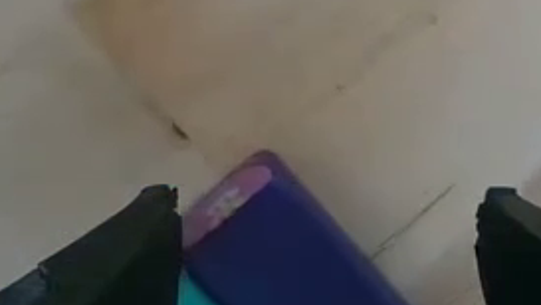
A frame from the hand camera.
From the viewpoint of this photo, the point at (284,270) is 117 mm away.
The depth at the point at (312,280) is 119 mm.
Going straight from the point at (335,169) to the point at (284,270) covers 23 mm.
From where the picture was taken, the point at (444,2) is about 124 mm away.
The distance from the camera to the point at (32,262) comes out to 119 mm.
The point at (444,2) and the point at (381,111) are 25 mm apart.
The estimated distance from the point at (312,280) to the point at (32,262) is 51 mm.
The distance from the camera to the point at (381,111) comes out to 127 mm.
